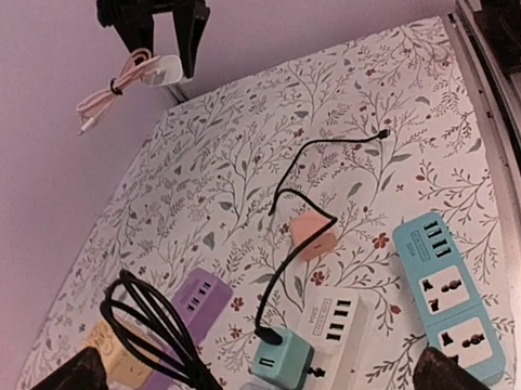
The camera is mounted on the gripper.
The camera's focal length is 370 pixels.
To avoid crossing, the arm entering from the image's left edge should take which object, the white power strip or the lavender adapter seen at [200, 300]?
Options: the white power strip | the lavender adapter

the lavender adapter

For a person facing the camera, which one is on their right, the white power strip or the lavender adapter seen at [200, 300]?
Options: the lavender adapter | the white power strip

the lavender adapter

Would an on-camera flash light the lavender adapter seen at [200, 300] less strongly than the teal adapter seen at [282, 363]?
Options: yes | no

yes

